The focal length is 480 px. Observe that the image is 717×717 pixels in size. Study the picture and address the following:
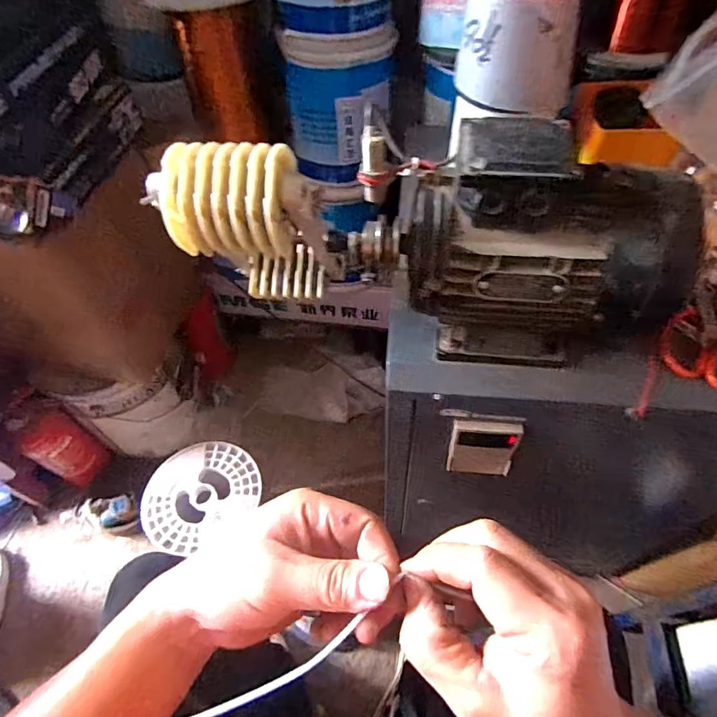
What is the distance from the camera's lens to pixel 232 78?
2.628 feet

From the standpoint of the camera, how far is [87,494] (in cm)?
102.1

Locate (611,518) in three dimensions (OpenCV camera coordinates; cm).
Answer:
(45.0, 28.7, 83.7)

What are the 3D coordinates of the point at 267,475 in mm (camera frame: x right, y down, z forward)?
(-222, 290, 1152)

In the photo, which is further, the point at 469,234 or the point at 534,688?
the point at 469,234

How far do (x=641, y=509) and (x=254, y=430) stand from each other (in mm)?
830

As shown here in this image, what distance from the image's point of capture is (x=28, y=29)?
0.555 metres

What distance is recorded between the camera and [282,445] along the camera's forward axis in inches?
46.06

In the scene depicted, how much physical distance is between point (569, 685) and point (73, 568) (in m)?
1.055

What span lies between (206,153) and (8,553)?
1000 millimetres

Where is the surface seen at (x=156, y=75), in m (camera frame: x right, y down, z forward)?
(-0.412, -0.575, 0.998)

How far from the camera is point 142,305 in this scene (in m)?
0.860

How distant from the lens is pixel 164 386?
3.190ft

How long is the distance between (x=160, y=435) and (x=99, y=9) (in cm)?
81.7

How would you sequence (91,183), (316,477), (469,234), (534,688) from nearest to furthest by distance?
(534,688) → (469,234) → (91,183) → (316,477)

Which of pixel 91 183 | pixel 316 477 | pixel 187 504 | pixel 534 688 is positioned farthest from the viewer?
pixel 316 477

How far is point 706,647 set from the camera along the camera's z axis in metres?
0.660

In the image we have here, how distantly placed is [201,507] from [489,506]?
558 mm

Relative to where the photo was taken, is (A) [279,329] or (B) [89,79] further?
(A) [279,329]

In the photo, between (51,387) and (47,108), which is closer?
(47,108)

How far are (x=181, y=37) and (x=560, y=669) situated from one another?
2.951ft

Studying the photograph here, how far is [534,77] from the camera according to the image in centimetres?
49.1

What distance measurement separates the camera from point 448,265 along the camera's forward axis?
39.3 centimetres
